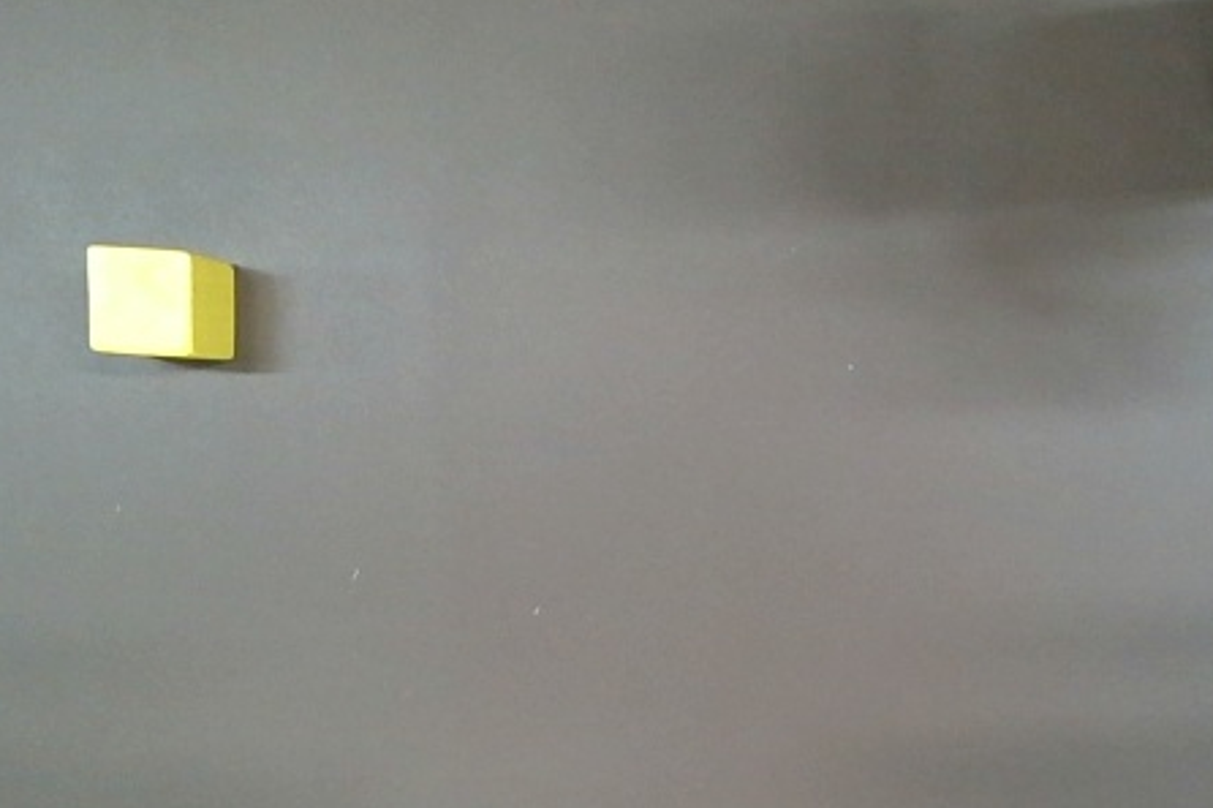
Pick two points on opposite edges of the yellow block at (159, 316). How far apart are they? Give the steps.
Real size ≈ 4.9 cm
Edge pixels: (157, 354), (163, 248)
Size in pixels = √((163 - 157)² + (354 - 248)²) = 106 px
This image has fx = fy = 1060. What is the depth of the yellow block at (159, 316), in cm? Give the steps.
Distance from the camera = focal length · real size / size in pixels = 1060 · 4.9 / 106 = 49.0 cm
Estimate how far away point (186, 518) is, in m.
0.553
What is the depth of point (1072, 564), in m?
0.549
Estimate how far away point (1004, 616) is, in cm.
55.4
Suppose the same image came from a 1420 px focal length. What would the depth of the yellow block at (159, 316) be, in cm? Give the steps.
Distance from the camera = focal length · real size / size in pixels = 1420 · 4.9 / 106 = 65.6 cm
